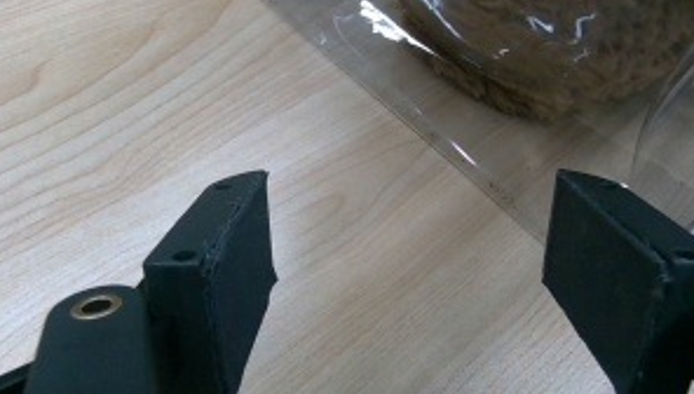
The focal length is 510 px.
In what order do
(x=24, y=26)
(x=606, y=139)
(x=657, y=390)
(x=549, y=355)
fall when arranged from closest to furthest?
(x=657, y=390) → (x=549, y=355) → (x=606, y=139) → (x=24, y=26)

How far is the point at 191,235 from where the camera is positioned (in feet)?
0.273

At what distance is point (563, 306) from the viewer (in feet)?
0.330

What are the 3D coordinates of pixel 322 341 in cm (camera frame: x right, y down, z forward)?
(-0.7, 4.4, 15.3)

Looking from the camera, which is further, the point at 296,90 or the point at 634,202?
the point at 296,90

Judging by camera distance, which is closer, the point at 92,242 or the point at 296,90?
the point at 92,242

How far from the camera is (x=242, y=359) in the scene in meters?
0.088

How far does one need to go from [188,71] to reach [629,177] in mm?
188

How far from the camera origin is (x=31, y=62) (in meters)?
0.222

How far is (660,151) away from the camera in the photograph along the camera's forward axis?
0.686 ft

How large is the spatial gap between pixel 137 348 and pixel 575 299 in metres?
0.078

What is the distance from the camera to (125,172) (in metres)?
0.189

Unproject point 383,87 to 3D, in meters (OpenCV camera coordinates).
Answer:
(0.016, -0.047, 0.223)

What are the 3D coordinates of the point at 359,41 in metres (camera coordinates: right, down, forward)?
(0.007, -0.072, 0.242)

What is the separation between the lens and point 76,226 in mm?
174

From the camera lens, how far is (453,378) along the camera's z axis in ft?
0.484

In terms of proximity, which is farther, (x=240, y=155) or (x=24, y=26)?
(x=24, y=26)

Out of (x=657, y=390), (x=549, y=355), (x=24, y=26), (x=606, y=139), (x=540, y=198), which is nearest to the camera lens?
(x=657, y=390)

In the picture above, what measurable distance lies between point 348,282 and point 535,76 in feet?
0.406

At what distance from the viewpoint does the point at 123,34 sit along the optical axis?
9.31 inches

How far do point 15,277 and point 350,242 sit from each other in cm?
10.5

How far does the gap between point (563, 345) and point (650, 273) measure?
0.092m

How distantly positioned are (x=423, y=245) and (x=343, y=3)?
144 mm
